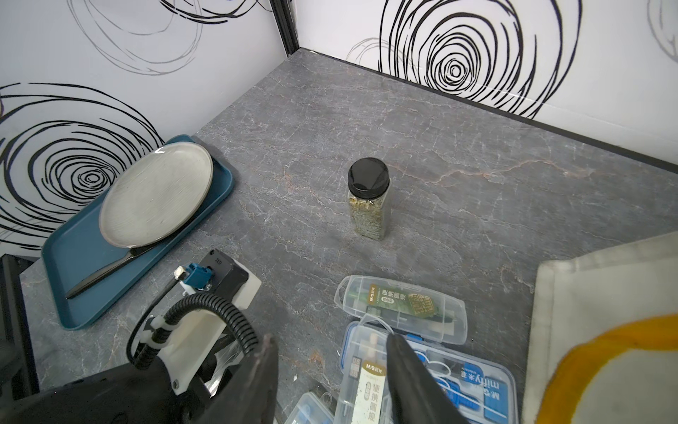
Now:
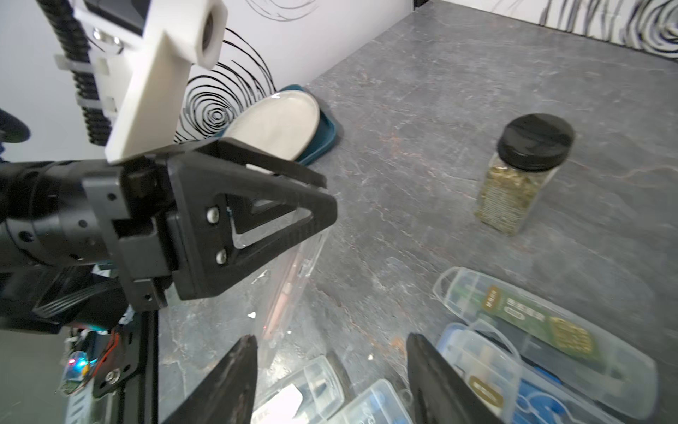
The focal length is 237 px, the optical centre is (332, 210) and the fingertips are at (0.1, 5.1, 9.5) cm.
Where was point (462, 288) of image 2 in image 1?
[353, 292]
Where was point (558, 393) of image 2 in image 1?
[420, 347]
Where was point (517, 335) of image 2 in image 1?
[392, 315]
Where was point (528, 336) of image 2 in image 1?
[398, 314]
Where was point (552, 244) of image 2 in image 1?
[406, 239]
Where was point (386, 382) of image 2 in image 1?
[310, 393]
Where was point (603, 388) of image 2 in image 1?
[442, 331]
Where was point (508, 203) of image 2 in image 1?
[368, 220]
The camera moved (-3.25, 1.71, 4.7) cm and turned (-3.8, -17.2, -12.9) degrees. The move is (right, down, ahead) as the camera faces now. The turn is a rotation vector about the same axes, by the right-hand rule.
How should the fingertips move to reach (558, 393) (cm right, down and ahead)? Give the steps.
Match in image 1: (420, 347)
Lens distortion: small
Without the rotation = (420, 347) rotated by (3.8, 17.2, 12.9) degrees = (470, 372)
Parallax in x = 470 - 558 = -88 px
Pixels from centre = 470 - 332 = 138 px
Depth = (focal length * move right - pixels from centre * move ahead) / parallax = (237 * (-3.25) - 138 * 4.7) / (-88) = (-770.25 - 648.6) / (-88) = -1418.85 / (-88) = 16.1 cm
Right of the camera: about 15.4 cm
Down from the camera: about 11.6 cm
From the fingertips = (right, down, depth) - fingertips = (15.4, 11.6, 16.1) - (0.1, 5.1, 9.5) = (15.3, 6.5, 6.6) cm
Between the fingers? no
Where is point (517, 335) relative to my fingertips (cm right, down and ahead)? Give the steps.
Match in image 1: (392, 315)
Lens distortion: small
Without the rotation = (392, 315) rotated by (3.8, 17.2, 12.9) degrees = (446, 327)
Parallax in x = 446 - 517 = -71 px
Pixels from centre = 446 - 332 = 114 px
Depth = (focal length * move right - pixels from centre * move ahead) / parallax = (237 * (-3.25) - 114 * 4.7) / (-71) = (-770.25 - 535.8) / (-71) = -1306.05 / (-71) = 18.4 cm
Right of the camera: about 14.4 cm
Down from the camera: about 9.1 cm
From the fingertips = (right, down, depth) - fingertips = (14.4, 9.1, 18.4) - (0.1, 5.1, 9.5) = (14.3, 4.0, 8.9) cm
Between the fingers? no
